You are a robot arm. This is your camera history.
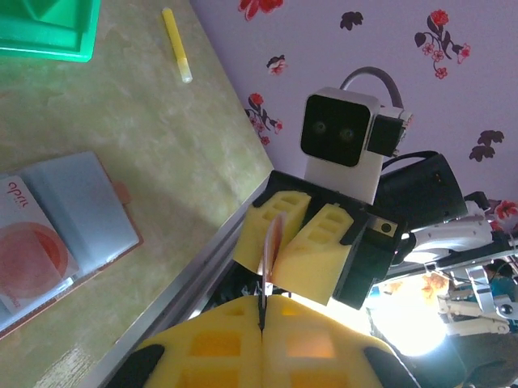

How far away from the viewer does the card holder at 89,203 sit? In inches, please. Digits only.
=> 10.7
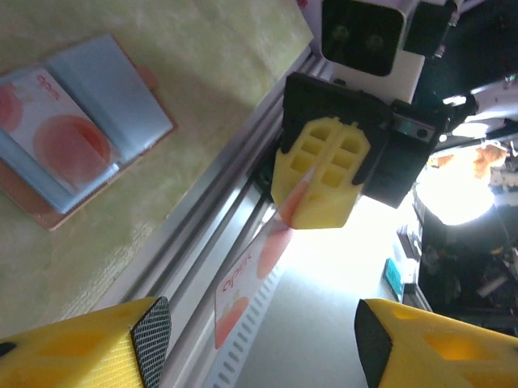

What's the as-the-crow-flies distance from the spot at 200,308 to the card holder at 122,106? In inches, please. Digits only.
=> 8.1
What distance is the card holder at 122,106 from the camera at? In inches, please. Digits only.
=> 10.8
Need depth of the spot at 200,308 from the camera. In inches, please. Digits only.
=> 12.5
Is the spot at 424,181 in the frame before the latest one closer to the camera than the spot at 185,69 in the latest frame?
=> yes
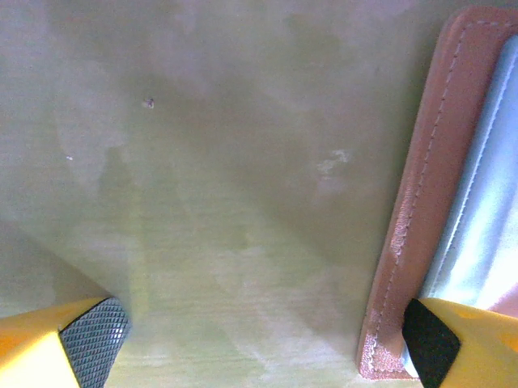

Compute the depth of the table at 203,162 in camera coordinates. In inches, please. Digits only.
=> 3.0
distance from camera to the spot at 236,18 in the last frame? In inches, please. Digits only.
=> 2.6
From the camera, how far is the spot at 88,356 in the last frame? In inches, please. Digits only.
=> 3.2
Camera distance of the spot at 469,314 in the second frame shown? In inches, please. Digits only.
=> 118.3
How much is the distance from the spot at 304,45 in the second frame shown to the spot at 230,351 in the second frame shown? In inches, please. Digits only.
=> 20.7
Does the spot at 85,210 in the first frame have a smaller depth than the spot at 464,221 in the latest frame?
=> no
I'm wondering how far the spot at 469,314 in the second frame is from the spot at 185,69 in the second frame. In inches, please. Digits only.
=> 142.2
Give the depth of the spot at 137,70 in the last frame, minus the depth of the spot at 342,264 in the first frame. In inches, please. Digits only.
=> -3.3
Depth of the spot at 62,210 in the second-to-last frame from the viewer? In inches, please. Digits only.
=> 9.1
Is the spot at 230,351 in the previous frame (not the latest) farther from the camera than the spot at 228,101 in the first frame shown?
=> no
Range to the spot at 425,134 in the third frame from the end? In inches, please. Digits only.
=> 25.1
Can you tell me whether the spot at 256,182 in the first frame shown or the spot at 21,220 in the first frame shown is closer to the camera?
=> spot at 21,220 in the first frame shown
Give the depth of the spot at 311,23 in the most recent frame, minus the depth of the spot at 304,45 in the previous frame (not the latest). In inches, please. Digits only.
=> -20.6
